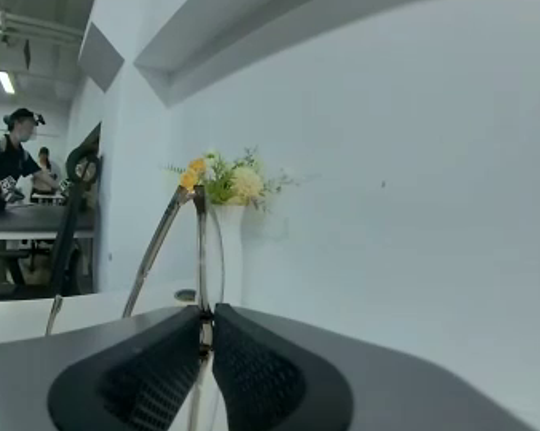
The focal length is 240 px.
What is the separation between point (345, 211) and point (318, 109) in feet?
0.62

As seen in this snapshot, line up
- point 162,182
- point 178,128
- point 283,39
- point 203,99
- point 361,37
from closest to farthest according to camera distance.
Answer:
point 361,37, point 283,39, point 203,99, point 178,128, point 162,182

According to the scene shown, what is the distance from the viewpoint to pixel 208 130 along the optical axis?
25.45 inches

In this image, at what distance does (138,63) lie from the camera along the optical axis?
0.70 meters

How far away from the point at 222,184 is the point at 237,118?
25.1 cm

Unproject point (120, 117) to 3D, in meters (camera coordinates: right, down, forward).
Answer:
(-0.522, -0.349, 0.703)

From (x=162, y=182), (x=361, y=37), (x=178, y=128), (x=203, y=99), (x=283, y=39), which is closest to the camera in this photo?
(x=361, y=37)

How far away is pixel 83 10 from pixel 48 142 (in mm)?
2926

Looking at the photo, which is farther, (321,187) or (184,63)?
(184,63)

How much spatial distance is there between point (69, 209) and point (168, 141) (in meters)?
0.45

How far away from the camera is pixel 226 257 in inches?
17.66

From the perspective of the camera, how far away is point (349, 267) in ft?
1.33

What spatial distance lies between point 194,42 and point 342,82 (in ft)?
1.73

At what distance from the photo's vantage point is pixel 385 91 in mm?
347

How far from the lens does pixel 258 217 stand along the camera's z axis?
21.03 inches

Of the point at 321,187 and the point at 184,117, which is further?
the point at 184,117

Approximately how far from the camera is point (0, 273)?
818 mm

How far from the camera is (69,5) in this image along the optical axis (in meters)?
1.58

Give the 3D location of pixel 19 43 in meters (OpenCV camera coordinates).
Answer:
(-3.267, -2.317, 1.635)

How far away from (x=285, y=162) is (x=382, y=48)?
26.8 centimetres

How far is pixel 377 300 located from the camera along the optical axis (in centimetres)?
37.3

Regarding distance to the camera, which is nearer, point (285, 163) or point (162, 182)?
point (285, 163)

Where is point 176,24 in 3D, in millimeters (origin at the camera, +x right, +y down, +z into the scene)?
(-238, -537, 517)
